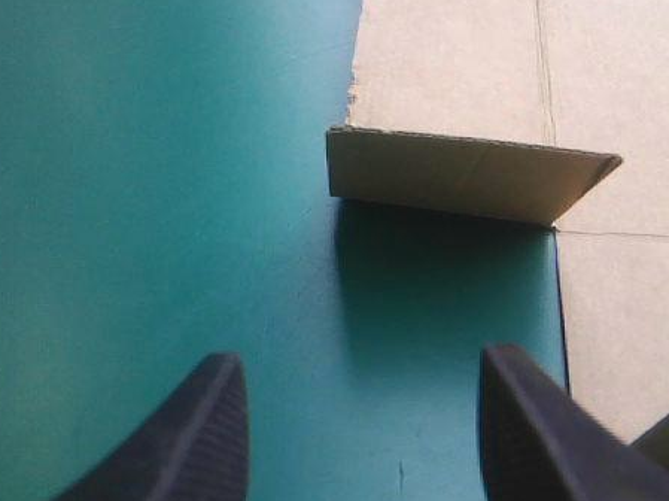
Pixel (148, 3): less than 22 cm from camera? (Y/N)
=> N
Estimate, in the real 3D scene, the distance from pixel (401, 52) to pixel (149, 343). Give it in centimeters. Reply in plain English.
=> Pixel (149, 343) lies at a distance from pixel (401, 52) of about 20.0 cm.
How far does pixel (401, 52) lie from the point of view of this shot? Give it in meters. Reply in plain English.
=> The camera sees pixel (401, 52) at a depth of 0.383 m.
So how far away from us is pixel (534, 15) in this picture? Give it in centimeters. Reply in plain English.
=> The distance from the camera to pixel (534, 15) is 39.6 cm.
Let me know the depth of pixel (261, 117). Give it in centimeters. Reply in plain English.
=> From the lens, pixel (261, 117) is about 36.0 cm away.
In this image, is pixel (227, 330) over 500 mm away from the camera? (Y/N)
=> N
